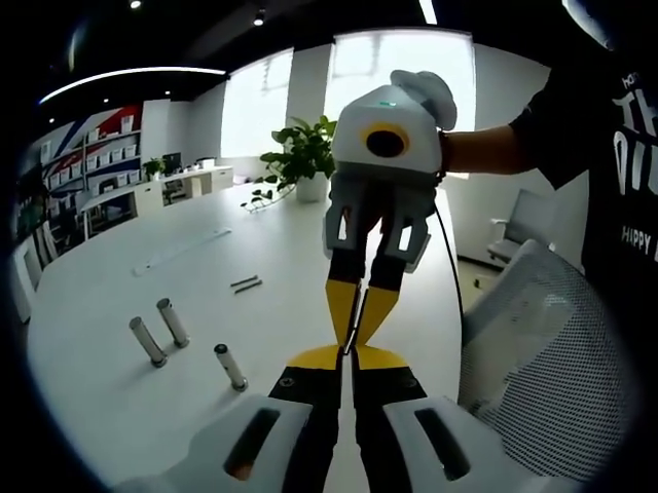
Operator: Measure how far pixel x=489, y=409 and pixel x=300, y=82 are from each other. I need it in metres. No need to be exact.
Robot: 3.56m
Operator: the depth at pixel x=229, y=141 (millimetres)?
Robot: 3502mm
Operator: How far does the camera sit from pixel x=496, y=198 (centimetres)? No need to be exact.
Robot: 188cm
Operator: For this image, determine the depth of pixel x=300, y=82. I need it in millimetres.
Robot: 2443mm
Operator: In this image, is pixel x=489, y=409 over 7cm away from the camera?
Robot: yep
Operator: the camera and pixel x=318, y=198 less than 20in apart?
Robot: nope
